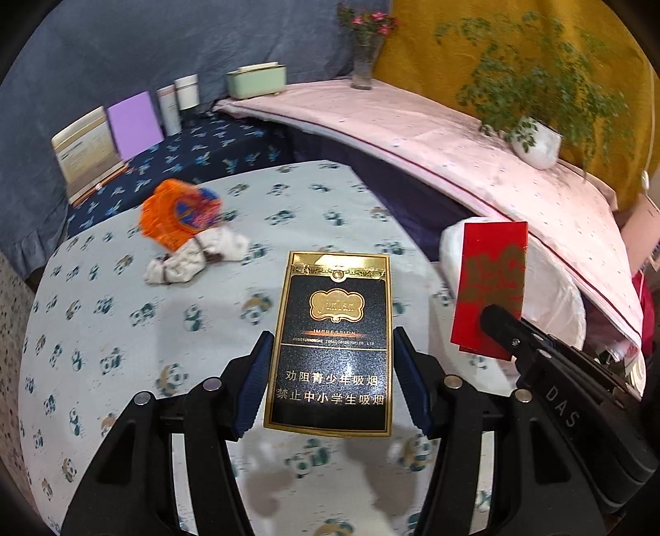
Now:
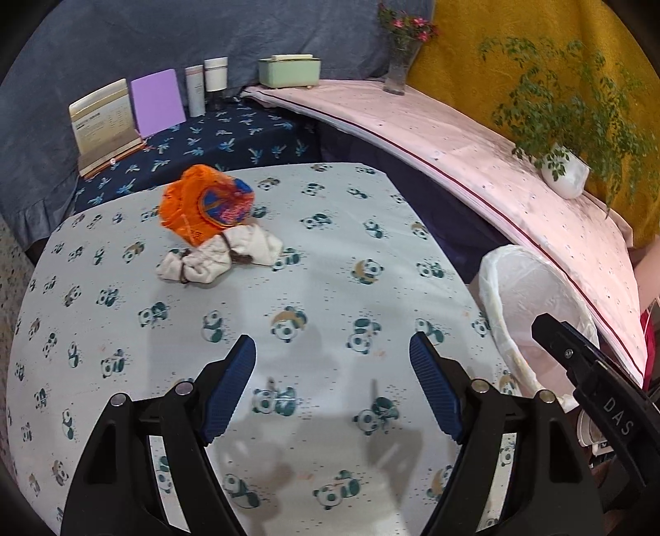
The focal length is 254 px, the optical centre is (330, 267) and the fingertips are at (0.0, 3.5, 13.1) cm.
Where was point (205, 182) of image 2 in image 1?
[174, 194]
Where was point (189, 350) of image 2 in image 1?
[173, 340]
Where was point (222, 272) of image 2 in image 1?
[198, 270]
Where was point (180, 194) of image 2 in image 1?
[155, 207]
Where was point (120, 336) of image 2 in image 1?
[116, 336]
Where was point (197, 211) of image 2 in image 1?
[171, 221]
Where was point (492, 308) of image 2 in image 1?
[455, 278]
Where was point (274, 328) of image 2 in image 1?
[244, 313]
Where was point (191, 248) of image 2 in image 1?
[170, 252]
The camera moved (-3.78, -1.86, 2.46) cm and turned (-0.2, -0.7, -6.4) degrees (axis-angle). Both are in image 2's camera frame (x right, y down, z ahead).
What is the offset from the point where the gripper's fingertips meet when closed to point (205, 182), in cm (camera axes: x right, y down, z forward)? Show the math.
In image 1: (174, 194)
Lens distortion: too large to triangulate
Depth ≈ 19.3 cm
Right of the camera ≈ -10.9 cm
Down from the camera ≈ -7.5 cm
From the fingertips = (right, down, depth) - fingertips = (-10.9, -7.5, 19.3) - (0.0, 3.5, 13.1) = (-10.9, -11.0, 6.2) cm
If I closed now, would that point be between the fingertips? no
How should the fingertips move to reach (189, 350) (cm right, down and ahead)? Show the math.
In image 1: (173, 340)
Lens distortion: too large to triangulate
Depth ≈ 19.3 cm
Right of the camera ≈ -12.7 cm
Down from the camera ≈ 7.4 cm
From the fingertips = (right, down, depth) - fingertips = (-12.7, 7.4, 19.3) - (0.0, 3.5, 13.1) = (-12.7, 3.9, 6.2) cm
If I closed now, would that point be between the fingertips? no
